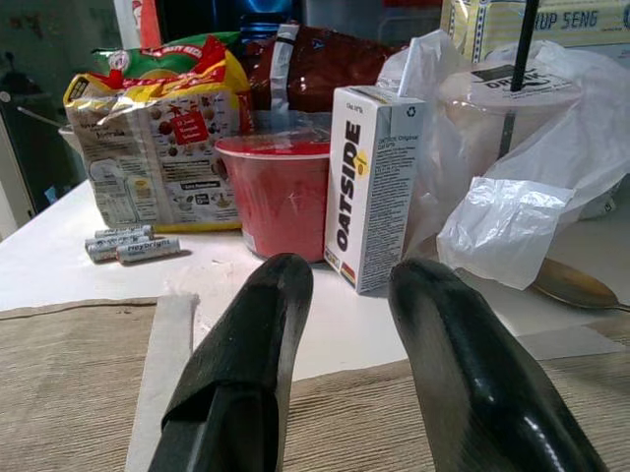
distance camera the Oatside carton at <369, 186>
Approximately 225mm.
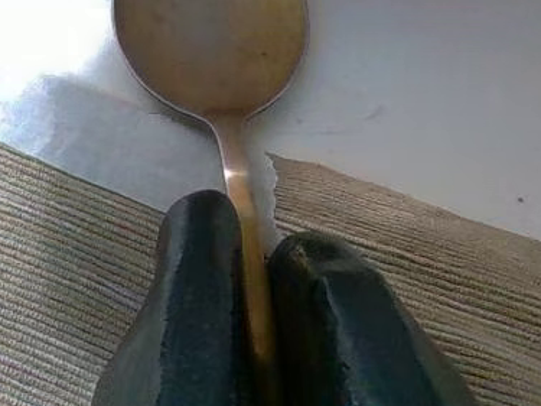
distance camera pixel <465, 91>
Approximately 131mm.
